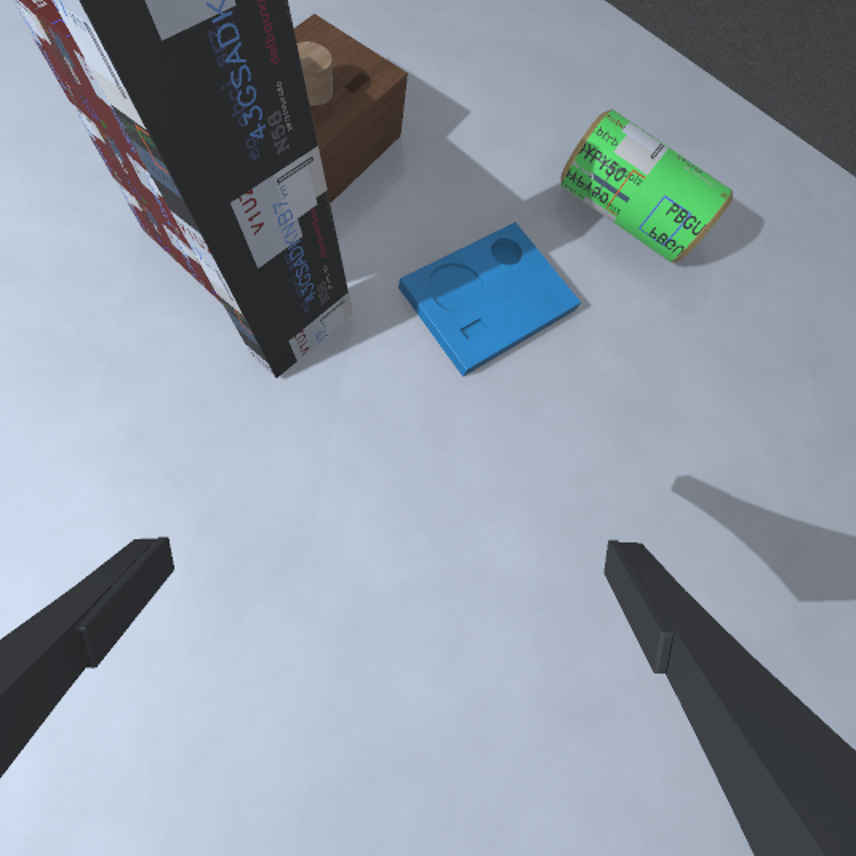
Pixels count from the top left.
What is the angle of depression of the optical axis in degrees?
70
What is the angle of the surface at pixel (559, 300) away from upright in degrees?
90
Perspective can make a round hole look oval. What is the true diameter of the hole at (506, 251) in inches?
1
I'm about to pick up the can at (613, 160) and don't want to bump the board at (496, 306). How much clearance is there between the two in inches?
2
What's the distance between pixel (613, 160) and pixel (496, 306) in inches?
6
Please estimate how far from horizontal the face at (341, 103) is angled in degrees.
1
